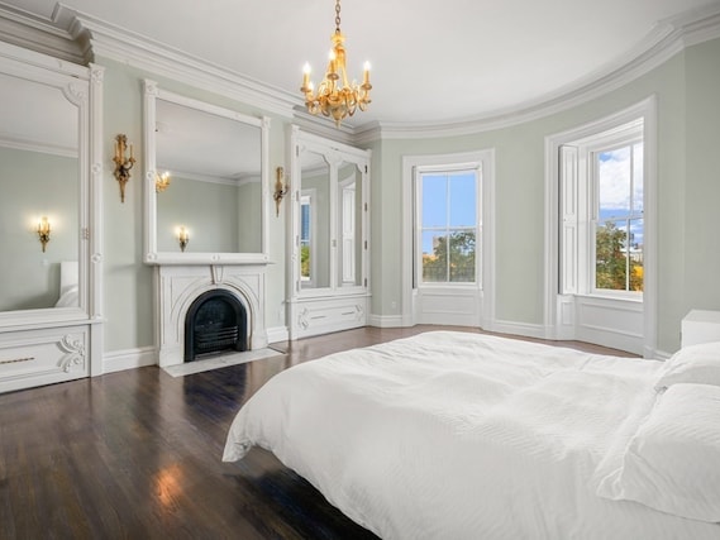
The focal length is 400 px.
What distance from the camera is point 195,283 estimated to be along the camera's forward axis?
4086 millimetres

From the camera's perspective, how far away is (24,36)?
322cm

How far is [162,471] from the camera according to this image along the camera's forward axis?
6.36 feet

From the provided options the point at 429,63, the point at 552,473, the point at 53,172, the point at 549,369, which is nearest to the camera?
the point at 552,473

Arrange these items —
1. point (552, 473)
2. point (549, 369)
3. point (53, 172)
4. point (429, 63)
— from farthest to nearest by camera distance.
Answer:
1. point (429, 63)
2. point (53, 172)
3. point (549, 369)
4. point (552, 473)

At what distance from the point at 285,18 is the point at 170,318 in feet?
9.72

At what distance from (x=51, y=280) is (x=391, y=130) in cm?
475

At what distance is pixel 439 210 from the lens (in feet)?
20.7

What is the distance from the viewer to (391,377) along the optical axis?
1777 millimetres

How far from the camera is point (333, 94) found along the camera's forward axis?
2655 mm

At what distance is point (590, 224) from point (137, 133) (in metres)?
5.29

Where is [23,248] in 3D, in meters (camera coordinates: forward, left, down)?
(3.01, 2.65, -0.17)

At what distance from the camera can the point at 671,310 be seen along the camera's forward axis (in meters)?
3.81

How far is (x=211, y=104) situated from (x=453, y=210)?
148 inches

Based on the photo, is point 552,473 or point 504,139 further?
point 504,139

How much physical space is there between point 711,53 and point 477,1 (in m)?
2.04

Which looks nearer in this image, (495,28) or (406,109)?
(495,28)

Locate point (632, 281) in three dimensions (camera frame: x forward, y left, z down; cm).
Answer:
(471, -310, 13)

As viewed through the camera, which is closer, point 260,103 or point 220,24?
point 220,24

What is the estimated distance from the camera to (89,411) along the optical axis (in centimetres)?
267

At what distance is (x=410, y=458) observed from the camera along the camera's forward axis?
1249 mm

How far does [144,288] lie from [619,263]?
17.3ft

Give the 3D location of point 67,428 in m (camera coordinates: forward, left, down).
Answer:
(2.41, 1.84, 0.99)
